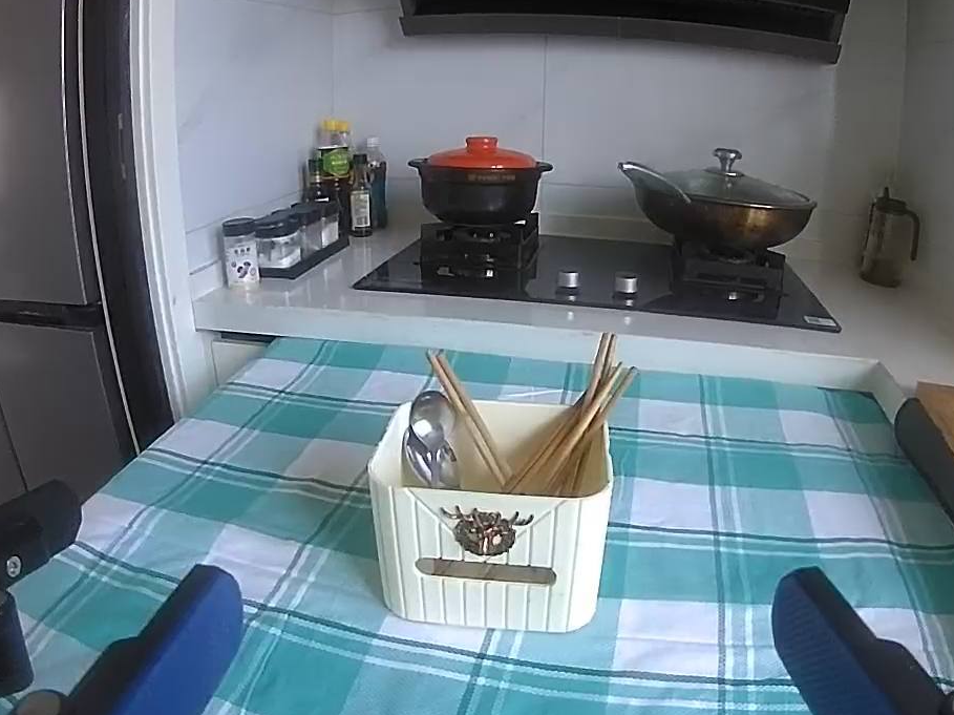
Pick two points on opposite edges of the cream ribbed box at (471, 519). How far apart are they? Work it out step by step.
Physical span: about 15.6 cm
Endpoints: (374, 508), (605, 535)
Span in pixels = sqrt((605 - 374)^2 + (535 - 508)^2) = 233 px
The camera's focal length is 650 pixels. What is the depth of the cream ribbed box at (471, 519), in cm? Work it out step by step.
Depth = focal length * physical span / span in pixels = 650 * 15.6 / 233 = 43.5 cm
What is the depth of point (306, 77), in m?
1.22
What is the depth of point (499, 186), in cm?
105.3
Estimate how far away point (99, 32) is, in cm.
71.8
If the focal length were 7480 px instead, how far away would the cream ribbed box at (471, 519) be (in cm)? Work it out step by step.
Depth = focal length * physical span / span in pixels = 7480 * 15.6 / 233 = 500.8 cm
